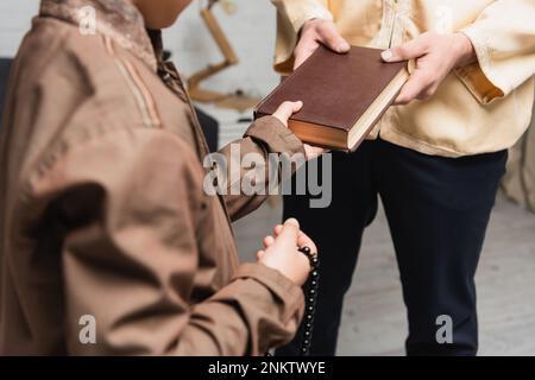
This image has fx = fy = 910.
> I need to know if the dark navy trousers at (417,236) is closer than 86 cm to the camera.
No
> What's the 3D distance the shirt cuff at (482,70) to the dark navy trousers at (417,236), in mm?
327 mm
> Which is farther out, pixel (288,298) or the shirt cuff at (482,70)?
The shirt cuff at (482,70)
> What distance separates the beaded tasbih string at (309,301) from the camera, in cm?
145.5 cm
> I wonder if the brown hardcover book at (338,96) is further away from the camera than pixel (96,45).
Yes
